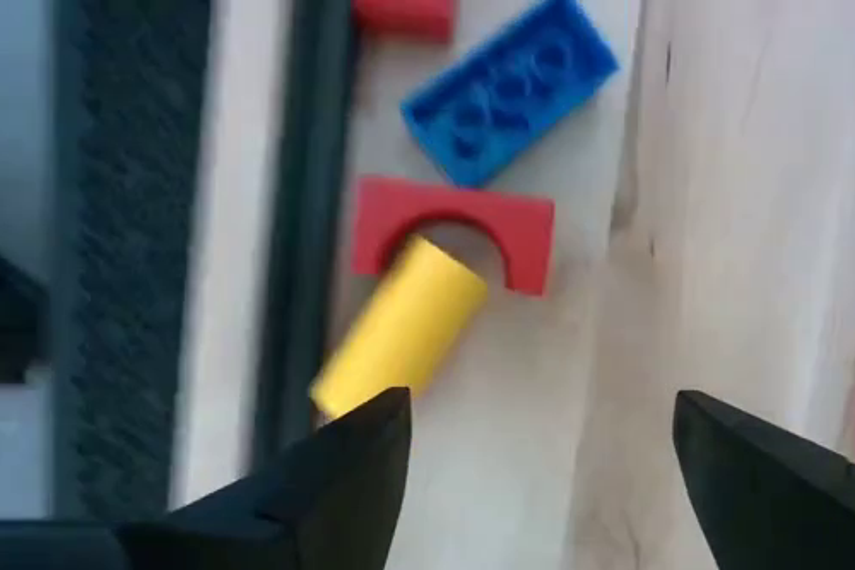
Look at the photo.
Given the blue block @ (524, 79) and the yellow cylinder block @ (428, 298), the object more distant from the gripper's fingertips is the blue block.
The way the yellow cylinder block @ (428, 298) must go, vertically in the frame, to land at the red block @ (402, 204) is up.
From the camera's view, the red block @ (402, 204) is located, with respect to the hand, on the left.
